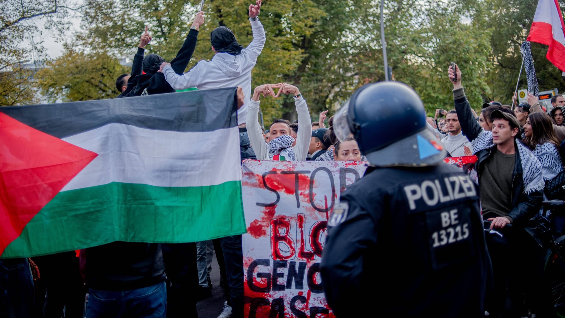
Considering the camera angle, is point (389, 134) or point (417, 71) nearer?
point (389, 134)

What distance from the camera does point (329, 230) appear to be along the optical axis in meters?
1.82

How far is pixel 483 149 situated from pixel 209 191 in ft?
8.96

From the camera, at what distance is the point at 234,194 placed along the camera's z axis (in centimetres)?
309

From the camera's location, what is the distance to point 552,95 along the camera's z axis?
67.4ft

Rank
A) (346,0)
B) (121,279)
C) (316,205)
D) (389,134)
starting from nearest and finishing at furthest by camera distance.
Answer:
1. (389,134)
2. (121,279)
3. (316,205)
4. (346,0)

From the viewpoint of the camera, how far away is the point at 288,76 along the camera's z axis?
76.2ft

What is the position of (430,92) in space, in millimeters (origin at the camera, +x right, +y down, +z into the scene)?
(7624, -3436, 24375)

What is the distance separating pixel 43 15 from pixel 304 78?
473 inches

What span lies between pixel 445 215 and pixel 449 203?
2.2 inches

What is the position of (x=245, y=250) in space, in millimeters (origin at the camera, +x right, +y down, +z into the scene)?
(-320, 783, 4066)

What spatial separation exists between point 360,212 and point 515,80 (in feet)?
128

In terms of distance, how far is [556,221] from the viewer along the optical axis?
495 centimetres

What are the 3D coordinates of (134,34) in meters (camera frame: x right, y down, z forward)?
(-6.76, -5.72, 21.66)

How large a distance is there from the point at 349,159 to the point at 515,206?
5.02 feet

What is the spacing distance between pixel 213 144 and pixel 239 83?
1578mm

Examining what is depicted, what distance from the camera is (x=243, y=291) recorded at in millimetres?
4238

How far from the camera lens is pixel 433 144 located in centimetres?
183

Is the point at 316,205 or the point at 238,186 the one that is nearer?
the point at 238,186

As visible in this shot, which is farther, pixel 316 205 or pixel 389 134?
pixel 316 205

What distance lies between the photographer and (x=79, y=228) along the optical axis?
2.90 m

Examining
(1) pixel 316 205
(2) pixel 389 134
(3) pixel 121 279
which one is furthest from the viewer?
(1) pixel 316 205

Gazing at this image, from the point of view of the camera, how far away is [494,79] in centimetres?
3834
